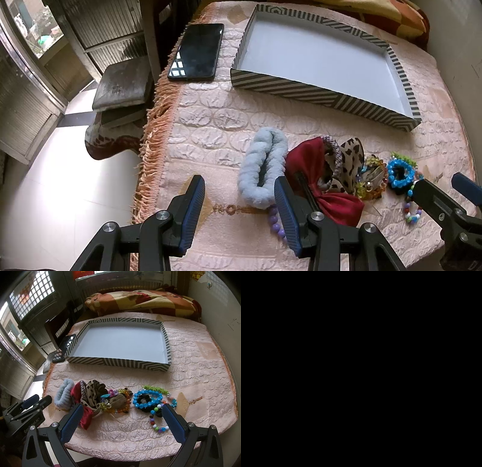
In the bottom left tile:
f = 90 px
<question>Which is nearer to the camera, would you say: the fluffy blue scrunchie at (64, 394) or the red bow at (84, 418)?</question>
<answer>red bow</answer>
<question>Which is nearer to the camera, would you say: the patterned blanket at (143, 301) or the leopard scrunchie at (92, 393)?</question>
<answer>leopard scrunchie</answer>
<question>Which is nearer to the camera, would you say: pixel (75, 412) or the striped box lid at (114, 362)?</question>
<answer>pixel (75, 412)</answer>
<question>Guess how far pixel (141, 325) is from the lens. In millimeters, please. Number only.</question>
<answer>333</answer>
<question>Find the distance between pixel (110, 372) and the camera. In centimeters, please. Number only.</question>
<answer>25.5</answer>
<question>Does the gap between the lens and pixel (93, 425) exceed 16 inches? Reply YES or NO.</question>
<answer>NO</answer>
